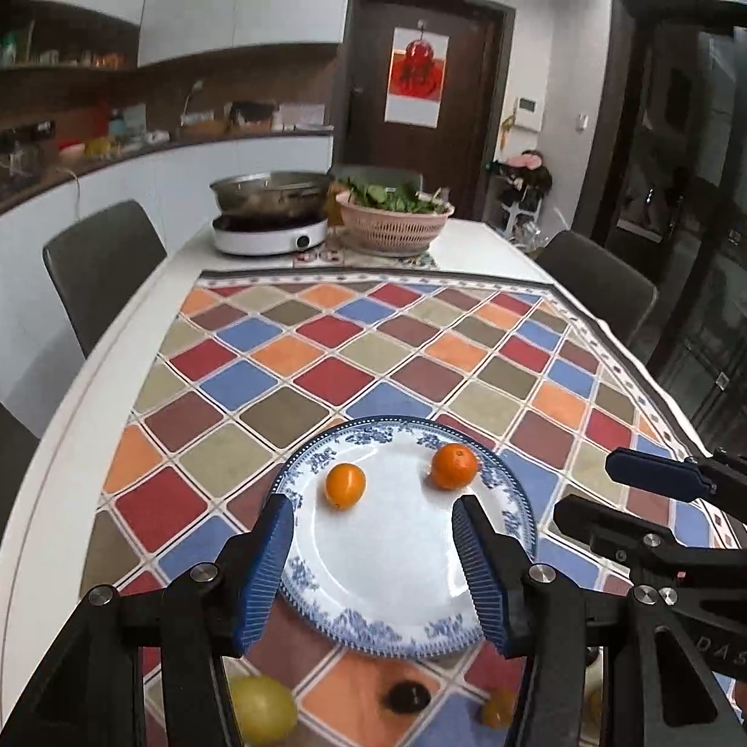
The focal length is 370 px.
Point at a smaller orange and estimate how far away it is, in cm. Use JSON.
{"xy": [345, 485], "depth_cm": 28.0}
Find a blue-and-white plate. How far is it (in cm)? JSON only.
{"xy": [377, 626], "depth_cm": 21.5}
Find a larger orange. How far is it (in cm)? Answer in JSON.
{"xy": [454, 465], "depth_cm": 29.6}
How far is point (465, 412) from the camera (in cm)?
38.9
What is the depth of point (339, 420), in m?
0.365
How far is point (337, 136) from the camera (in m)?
1.611
